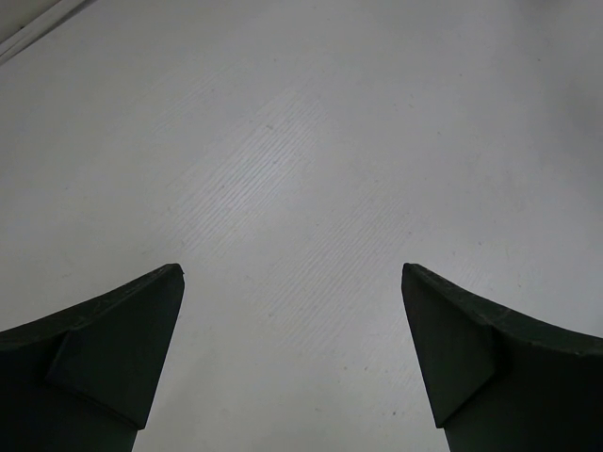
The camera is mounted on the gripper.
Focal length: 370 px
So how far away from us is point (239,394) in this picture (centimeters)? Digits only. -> 31.7
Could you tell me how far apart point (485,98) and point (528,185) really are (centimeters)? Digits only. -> 11.6
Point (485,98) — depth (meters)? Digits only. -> 0.440
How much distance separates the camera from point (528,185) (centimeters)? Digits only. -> 42.6
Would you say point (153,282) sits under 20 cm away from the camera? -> yes
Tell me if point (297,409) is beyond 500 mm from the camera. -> no
